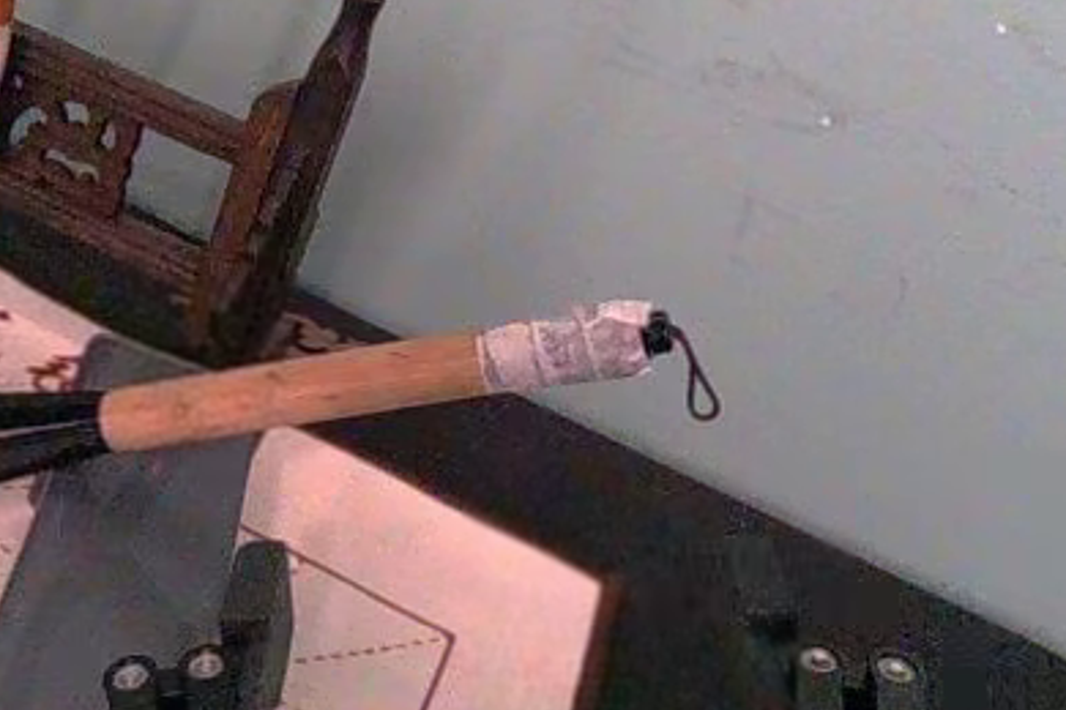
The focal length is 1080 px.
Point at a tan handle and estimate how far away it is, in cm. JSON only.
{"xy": [599, 342], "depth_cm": 20.0}
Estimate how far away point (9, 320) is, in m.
0.37
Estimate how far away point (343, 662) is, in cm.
29.6
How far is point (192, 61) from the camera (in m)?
0.44
